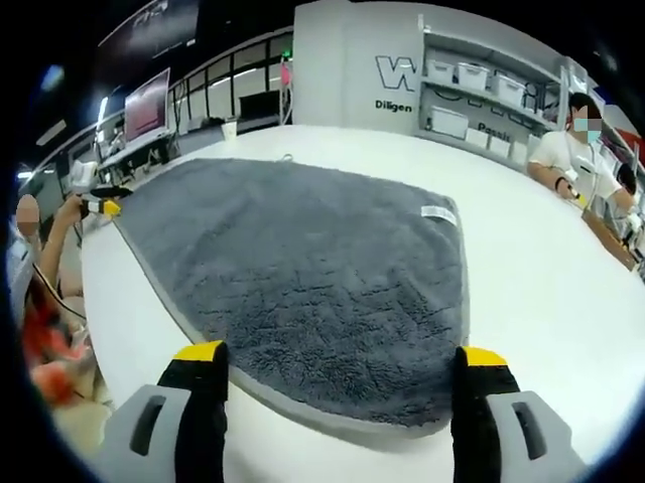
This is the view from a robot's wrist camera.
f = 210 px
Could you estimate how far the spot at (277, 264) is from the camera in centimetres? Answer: Close to 18.4 centimetres.
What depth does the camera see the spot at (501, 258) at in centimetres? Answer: 19.8 centimetres.
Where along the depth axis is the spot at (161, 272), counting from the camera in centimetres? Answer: About 17.0 centimetres.
